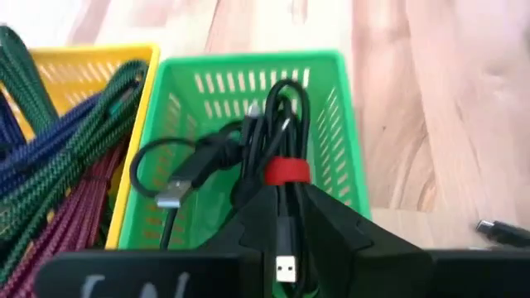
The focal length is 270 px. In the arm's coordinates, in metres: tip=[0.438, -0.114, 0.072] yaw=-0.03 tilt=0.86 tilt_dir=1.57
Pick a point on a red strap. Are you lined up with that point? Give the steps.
Red strap: at (287, 170)
Spot straight below the gripper: (289, 222)
Error right in the image ≈ 0.000 m
Error up in the image ≈ 0.029 m
Image right, in the arm's axes = (cos(yaw), sin(yaw)) = (cos(-0.03), sin(-0.03)) = (1.000, -0.030)
Image up, in the arm's axes = (-sin(yaw), cos(yaw)) = (0.030, 1.000)
Move = error right × image right + error up × image up = 0.000 × (1.000, -0.030) + 0.029 × (0.030, 1.000) = (0.001, 0.029) m
Goal = tip + move = (0.438, -0.114) + (0.001, 0.029) = (0.439, -0.085) m
Distance to move = √(0.001² + 0.029²) = 0.029 m
Lined up (within 0.02 m)? 0.029 ≥ 0.02, so no
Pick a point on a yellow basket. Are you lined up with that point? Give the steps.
Yellow basket: at (76, 69)
Spot straight below the gripper: (289, 222)
Error right in the image ≈ -0.143 m
Error up in the image ≈ 0.104 m
Image right, in the arm's axes = (cos(yaw), sin(yaw)) = (cos(-0.03), sin(-0.03)) = (1.000, -0.030)
Image up, in the arm's axes = (-sin(yaw), cos(yaw)) = (0.030, 1.000)
Move = error right × image right + error up × image up = -0.143 × (1.000, -0.030) + 0.104 × (0.030, 1.000) = (-0.140, 0.108) m
Goal = tip + move = (0.438, -0.114) + (-0.140, 0.108) = (0.298, -0.006) m
Distance to move = √((-0.140)² + 0.108²) = 0.177 m
Lined up (within 0.02 m)? 0.177 ≥ 0.02, so no
